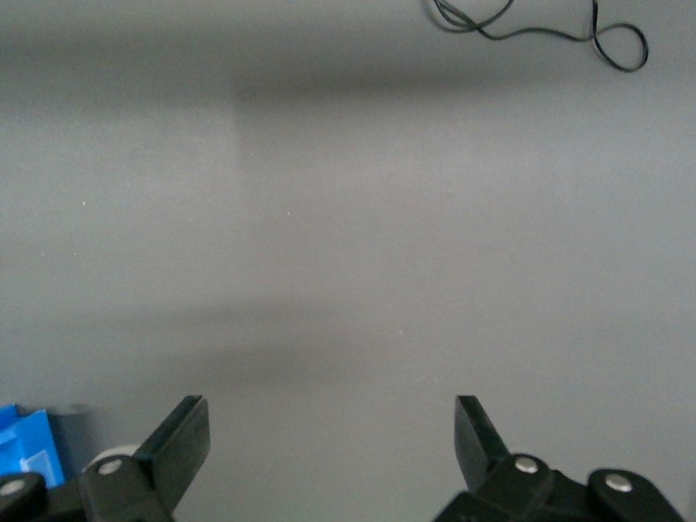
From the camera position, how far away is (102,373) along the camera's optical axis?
1.936ft

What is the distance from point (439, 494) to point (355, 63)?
0.620 meters

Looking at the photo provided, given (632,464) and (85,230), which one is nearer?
(85,230)

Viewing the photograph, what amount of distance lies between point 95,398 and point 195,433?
0.570m

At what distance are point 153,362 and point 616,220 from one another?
0.664 metres

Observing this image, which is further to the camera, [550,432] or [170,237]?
[550,432]

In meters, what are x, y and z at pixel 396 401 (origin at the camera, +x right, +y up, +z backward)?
(0.065, -0.199, -0.602)

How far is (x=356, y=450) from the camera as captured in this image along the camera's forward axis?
61.4cm

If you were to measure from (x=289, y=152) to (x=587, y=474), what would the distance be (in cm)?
63.7

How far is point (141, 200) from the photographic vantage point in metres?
0.551

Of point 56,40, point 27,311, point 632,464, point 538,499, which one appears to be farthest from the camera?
point 632,464

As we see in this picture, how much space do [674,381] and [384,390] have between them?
0.418 m

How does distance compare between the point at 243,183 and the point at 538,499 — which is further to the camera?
the point at 243,183

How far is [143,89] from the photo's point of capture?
52.8 centimetres

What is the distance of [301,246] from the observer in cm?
56.3

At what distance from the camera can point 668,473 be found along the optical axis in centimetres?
62.5

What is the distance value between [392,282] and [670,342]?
1.332ft

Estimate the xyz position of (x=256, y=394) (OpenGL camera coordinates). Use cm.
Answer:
(-13.5, -18.7, -59.8)

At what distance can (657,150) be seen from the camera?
545 mm

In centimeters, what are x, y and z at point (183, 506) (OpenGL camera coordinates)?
(-25.2, -36.7, -62.7)

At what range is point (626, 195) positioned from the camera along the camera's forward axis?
555 mm

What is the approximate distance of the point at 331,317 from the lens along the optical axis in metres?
0.579

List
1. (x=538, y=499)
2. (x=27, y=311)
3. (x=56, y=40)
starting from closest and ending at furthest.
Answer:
(x=538, y=499), (x=56, y=40), (x=27, y=311)
